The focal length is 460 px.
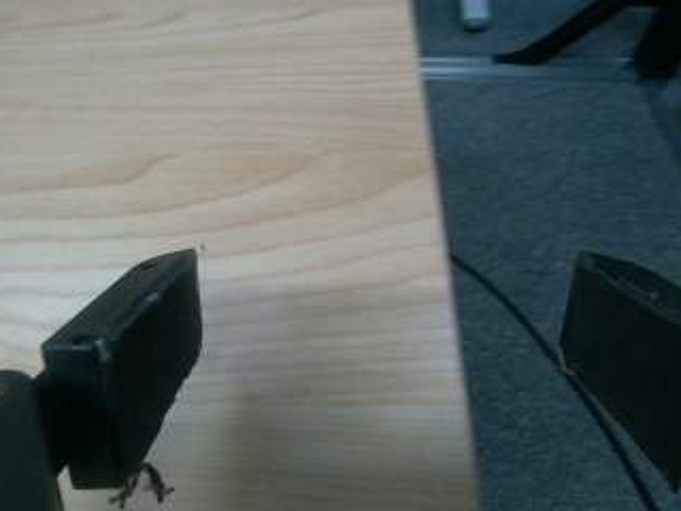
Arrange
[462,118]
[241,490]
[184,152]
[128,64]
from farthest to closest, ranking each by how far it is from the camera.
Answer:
[462,118], [128,64], [184,152], [241,490]

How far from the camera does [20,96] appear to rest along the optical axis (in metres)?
0.181

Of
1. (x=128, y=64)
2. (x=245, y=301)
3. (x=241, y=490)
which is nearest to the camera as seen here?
(x=241, y=490)

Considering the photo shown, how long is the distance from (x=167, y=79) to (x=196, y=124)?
0.108 ft

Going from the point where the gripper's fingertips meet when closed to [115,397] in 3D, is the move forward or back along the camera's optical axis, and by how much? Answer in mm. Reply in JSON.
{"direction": "back", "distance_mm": 49}

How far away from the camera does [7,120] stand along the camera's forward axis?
17.3 cm

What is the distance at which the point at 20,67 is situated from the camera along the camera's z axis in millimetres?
193

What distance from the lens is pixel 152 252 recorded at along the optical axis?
136 millimetres

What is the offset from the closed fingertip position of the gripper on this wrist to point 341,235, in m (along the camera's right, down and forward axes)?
(-0.007, -0.012, 0.025)

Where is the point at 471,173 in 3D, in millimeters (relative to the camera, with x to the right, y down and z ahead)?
(286, -180, 1016)

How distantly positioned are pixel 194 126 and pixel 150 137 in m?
0.016

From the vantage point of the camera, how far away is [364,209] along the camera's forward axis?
0.469 ft

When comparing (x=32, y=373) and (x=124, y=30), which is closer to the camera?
(x=32, y=373)

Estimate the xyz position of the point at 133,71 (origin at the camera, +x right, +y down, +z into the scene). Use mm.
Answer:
(-86, -76, 189)

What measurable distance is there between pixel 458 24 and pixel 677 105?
60.3cm

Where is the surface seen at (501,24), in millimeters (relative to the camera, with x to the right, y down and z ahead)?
(461, -663, 1325)

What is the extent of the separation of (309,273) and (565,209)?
95.3 cm

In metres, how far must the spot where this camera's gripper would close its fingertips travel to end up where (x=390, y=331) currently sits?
0.016

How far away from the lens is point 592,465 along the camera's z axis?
70.3 cm

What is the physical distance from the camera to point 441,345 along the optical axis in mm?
117

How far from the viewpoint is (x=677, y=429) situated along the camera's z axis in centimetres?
6.7

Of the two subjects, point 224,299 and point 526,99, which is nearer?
point 224,299

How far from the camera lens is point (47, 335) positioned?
121mm

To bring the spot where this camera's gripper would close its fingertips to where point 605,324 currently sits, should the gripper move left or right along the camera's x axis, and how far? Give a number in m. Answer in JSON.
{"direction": "right", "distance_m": 0.039}

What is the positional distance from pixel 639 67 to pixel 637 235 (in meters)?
0.485

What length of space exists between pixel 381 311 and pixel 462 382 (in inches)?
1.05

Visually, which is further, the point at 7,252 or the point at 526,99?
the point at 526,99
